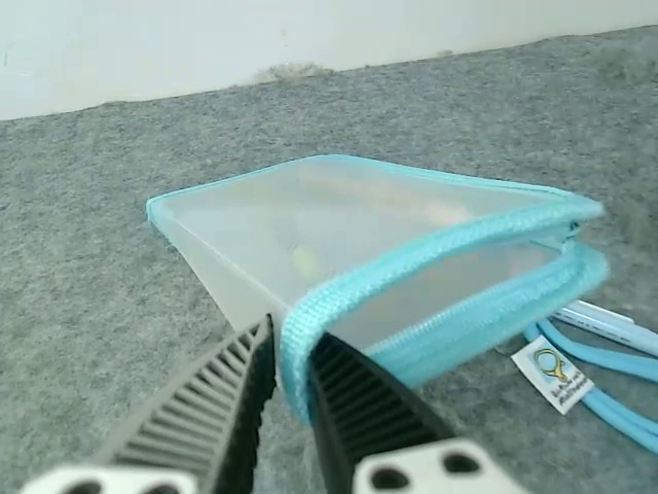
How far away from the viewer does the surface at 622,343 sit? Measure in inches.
About 8.6 inches
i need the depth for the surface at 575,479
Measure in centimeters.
About 18.1 centimeters
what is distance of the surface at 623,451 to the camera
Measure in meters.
About 0.187 meters
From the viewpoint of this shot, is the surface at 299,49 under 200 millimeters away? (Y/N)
N
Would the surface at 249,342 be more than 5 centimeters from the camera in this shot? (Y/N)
Y
